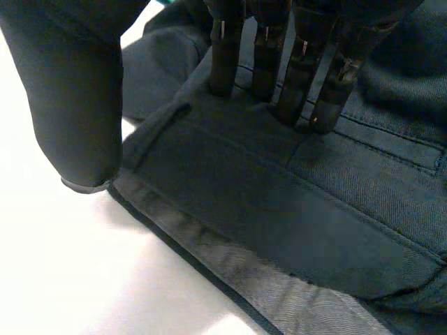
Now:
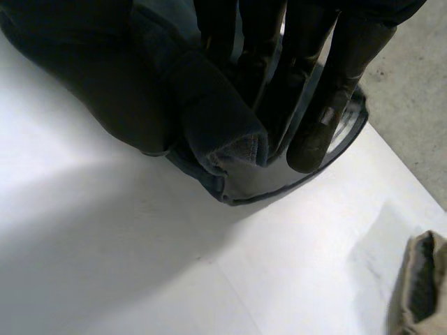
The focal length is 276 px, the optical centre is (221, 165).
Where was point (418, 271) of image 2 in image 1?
out of view
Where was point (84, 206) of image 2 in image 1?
out of view
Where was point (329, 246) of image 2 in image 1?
out of view
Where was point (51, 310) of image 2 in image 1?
out of view
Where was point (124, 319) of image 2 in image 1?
out of view
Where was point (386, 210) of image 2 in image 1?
out of view
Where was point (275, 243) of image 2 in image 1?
out of view
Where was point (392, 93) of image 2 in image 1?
out of view
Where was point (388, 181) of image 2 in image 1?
out of view
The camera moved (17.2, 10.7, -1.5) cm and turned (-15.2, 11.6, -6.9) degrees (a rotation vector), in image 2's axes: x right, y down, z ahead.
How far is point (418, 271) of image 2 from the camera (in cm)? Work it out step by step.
Same point in image 1: out of view, so can't triangulate
Estimated depth ≈ 29.5 cm
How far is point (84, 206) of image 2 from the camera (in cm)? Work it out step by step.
Same point in image 1: out of view, so can't triangulate
Estimated depth ≈ 15.1 cm
